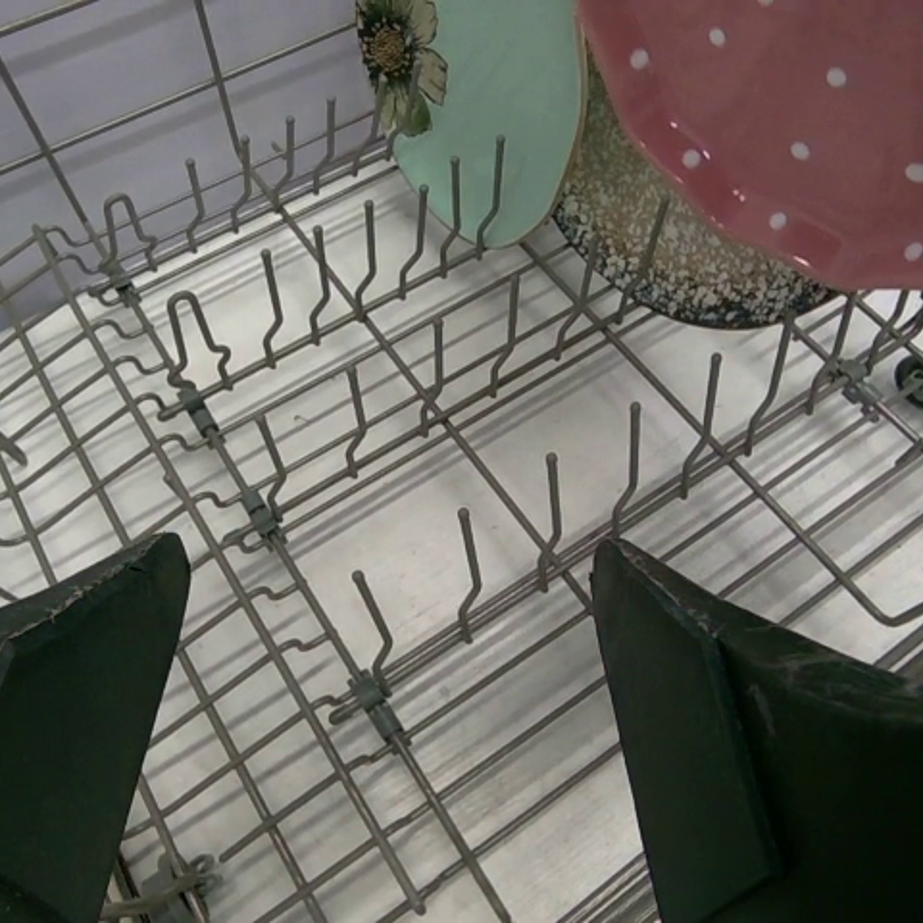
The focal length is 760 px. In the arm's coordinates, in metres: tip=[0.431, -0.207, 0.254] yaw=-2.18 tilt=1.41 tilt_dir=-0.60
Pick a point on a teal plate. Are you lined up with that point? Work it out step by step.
Teal plate: at (497, 66)
Spot straight below the gripper: (413, 747)
Gap right in the image ≈ 0.044 m
Gap up in the image ≈ 0.307 m
Image right, in the arm's axes = (cos(yaw), sin(yaw)) = (cos(-2.18), sin(-2.18)) = (-0.572, -0.820)
Image up, in the arm's axes = (-sin(yaw), cos(yaw)) = (0.820, -0.572)
Move = gap right × image right + gap up × image up = 0.044 × (-0.572, -0.820) + 0.307 × (0.820, -0.572) = (0.227, -0.212) m
Goal = tip + move = (0.431, -0.207) + (0.227, -0.212) = (0.658, -0.419) m
Length of the move = √(0.227² + (-0.212)²) = 0.311 m
Lined up (within 0.02 m)? 0.311 ≥ 0.02, so no
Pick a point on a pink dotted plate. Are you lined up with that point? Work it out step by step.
Pink dotted plate: at (856, 139)
Spot straight below the gripper: (413, 747)
Gap right in the image ≈ 0.152 m
Gap up in the image ≈ 0.162 m
Image right, in the arm's axes = (cos(yaw), sin(yaw)) = (cos(-2.18), sin(-2.18)) = (-0.572, -0.820)
Image up, in the arm's axes = (-sin(yaw), cos(yaw)) = (0.820, -0.572)
Move = gap right × image right + gap up × image up = 0.152 × (-0.572, -0.820) + 0.162 × (0.820, -0.572) = (0.046, -0.217) m
Goal = tip + move = (0.431, -0.207) + (0.046, -0.217) = (0.477, -0.424) m
Length of the move = √(0.046² + (-0.217)²) = 0.222 m
Lined up (within 0.02 m)? 0.222 ≥ 0.02, so no
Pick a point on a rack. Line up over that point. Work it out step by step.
Rack: at (270, 366)
Spot straight below the gripper: (413, 747)
Gap right in the image ≈ -0.082 m
Gap up in the image ≈ 0.205 m
Image right, in the arm's axes = (cos(yaw), sin(yaw)) = (cos(-2.18), sin(-2.18)) = (-0.572, -0.820)
Image up, in the arm's axes = (-sin(yaw), cos(yaw)) = (0.820, -0.572)
Move = gap right × image right + gap up × image up = -0.082 × (-0.572, -0.820) + 0.205 × (0.820, -0.572) = (0.215, -0.050) m
Goal = tip + move = (0.431, -0.207) + (0.215, -0.050) = (0.646, -0.257) m
Length of the move = √(0.215² + (-0.050)²) = 0.221 m
Lined up to begin with (within 0.02 m)? 0.221 ≥ 0.02, so no
